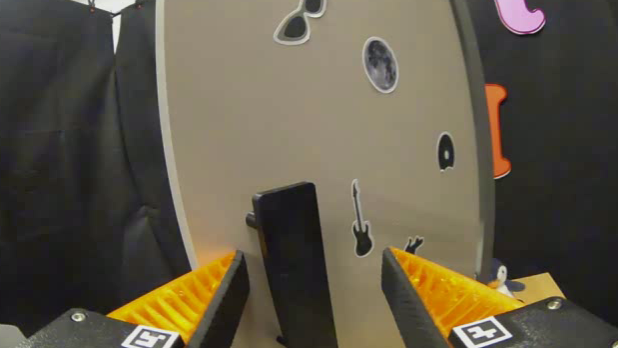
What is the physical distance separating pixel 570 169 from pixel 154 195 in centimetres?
147.2

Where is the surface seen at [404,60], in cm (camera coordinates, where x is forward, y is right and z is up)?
(27.3, 8.9, 11.6)

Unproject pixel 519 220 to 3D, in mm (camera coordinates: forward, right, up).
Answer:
(881, 659, -200)

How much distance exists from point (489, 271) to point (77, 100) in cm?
136.8

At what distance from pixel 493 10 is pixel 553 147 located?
527 mm

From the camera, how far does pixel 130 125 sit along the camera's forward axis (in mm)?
1179

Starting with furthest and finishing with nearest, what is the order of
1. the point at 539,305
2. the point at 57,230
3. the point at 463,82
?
the point at 57,230, the point at 463,82, the point at 539,305

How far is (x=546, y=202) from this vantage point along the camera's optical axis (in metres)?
0.838

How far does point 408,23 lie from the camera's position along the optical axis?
281mm

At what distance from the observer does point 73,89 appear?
97.7cm

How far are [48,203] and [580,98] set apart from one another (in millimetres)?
1765

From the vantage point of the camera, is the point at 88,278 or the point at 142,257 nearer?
the point at 88,278

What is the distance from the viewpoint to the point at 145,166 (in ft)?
3.877

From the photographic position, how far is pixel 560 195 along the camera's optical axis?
816mm

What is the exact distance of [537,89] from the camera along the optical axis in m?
0.790

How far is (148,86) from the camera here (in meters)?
1.148

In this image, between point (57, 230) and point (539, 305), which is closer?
point (539, 305)

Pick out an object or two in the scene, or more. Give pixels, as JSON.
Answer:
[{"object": "black handle", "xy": [295, 276]}, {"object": "guitar", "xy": [359, 223]}, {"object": "shoe cabinet door", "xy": [265, 76]}, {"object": "round moon", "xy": [380, 66]}]
